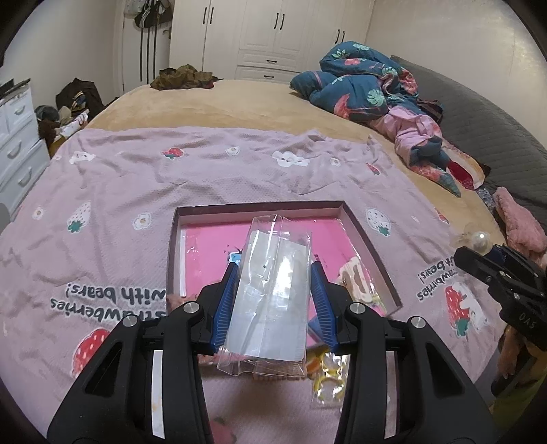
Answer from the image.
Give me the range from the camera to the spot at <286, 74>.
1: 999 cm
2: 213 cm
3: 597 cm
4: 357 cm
2
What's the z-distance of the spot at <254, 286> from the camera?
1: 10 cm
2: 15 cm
1
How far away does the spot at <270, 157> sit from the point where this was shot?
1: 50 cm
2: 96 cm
1
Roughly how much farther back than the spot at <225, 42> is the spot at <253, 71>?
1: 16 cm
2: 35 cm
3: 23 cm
2
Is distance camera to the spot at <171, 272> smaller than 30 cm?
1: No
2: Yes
2
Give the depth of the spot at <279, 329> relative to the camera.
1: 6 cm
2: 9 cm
2
